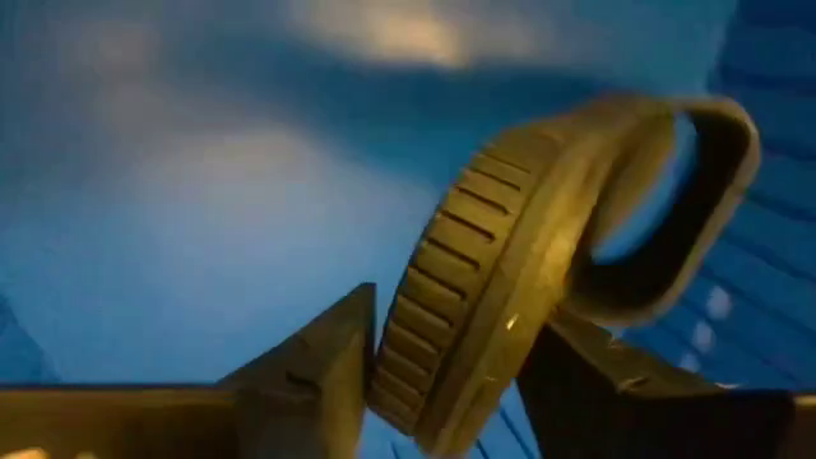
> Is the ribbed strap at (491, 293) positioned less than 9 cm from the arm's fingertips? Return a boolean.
true
